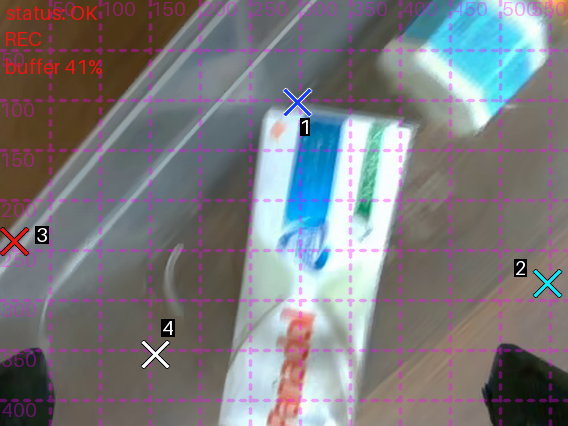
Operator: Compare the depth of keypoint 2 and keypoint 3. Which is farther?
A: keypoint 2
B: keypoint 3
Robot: B
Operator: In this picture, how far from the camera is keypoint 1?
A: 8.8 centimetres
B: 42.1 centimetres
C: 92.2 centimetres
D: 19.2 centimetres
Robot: D
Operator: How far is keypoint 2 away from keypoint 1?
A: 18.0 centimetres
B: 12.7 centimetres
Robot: B
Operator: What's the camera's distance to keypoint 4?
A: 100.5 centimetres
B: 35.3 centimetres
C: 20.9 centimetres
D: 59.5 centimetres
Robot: C
